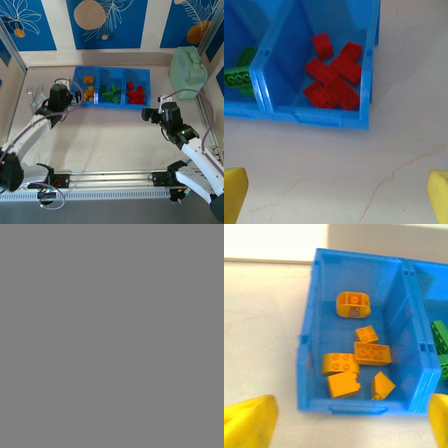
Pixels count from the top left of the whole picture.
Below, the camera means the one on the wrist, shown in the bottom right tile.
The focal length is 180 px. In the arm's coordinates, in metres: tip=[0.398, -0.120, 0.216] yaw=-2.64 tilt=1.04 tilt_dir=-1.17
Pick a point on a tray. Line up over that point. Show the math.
Tray: at (358, 409)
Going straight down, the gripper lands at: (330, 437)
Error right in the image: about 0.032 m
Error up in the image: about 0.028 m
Image right, in the arm's axes = (cos(yaw), sin(yaw)) = (cos(-2.64), sin(-2.64)) = (-0.877, -0.481)
Image up, in the arm's axes = (-sin(yaw), cos(yaw)) = (0.481, -0.877)
Move = error right * image right + error up * image up = 0.032 * (-0.877, -0.481) + 0.028 * (0.481, -0.877) = (-0.015, -0.040) m
New position = tip + move = (0.398, -0.120) + (-0.015, -0.040) = (0.383, -0.160) m
Distance to move = sqrt((-0.015)^2 + (-0.040)^2) = 0.043 m
Lined up before the move (within 0.02 m)? 0.043 >= 0.02, so no
